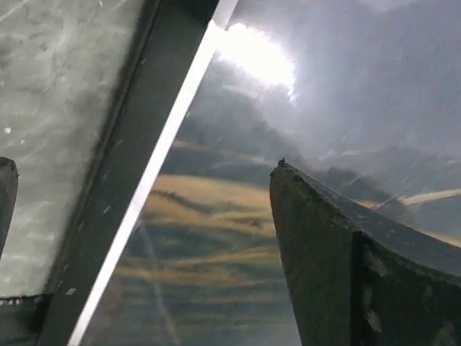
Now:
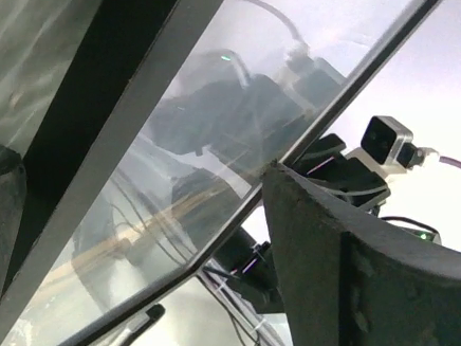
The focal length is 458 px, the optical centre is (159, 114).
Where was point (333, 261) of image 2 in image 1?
on the gripper
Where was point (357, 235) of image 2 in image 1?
on the gripper
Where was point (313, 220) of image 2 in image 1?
on the gripper
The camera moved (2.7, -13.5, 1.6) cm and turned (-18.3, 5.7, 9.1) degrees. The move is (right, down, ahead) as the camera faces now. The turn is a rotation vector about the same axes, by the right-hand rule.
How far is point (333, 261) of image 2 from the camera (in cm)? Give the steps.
In image 1: it moves with the camera, so can't triangulate
Depth by eye: about 8.8 cm
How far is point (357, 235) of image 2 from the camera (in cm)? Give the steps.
In image 1: it moves with the camera, so can't triangulate
Depth by eye: about 8.4 cm
